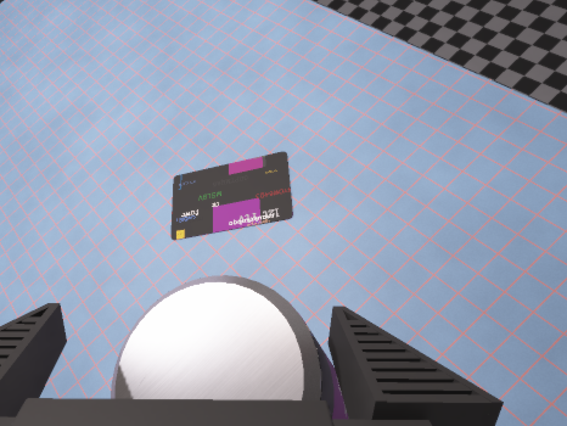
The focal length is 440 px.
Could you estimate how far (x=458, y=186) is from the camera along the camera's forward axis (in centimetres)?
26.8

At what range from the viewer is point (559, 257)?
0.24m

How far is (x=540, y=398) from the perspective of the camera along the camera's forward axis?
0.21 m

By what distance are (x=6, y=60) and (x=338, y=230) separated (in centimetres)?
42.0

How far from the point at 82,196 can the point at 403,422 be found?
0.31 m

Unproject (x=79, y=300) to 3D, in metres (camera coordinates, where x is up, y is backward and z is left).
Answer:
(-0.060, -0.287, 0.142)

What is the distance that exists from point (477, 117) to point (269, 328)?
0.22 meters

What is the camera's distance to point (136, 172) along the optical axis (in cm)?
33.3

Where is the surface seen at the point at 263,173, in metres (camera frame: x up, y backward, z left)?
(0.027, -0.304, 0.015)

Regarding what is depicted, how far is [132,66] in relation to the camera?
398 mm

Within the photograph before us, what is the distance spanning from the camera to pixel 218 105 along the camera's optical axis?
13.67 inches

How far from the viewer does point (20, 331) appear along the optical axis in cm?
11.1

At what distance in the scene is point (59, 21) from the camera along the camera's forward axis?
46.7cm
